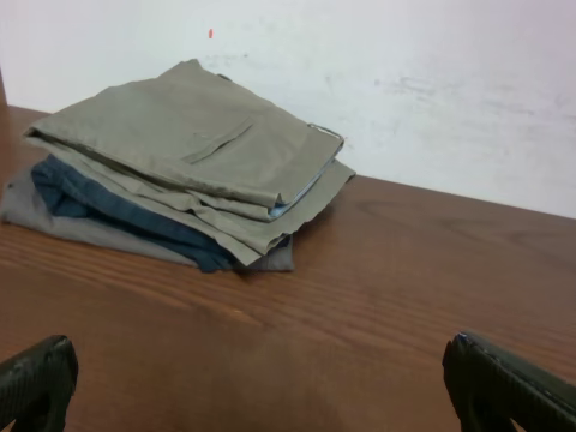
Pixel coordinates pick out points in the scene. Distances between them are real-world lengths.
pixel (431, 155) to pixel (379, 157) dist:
0.073 metres
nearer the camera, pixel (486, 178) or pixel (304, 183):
pixel (304, 183)
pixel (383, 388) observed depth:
0.292 metres
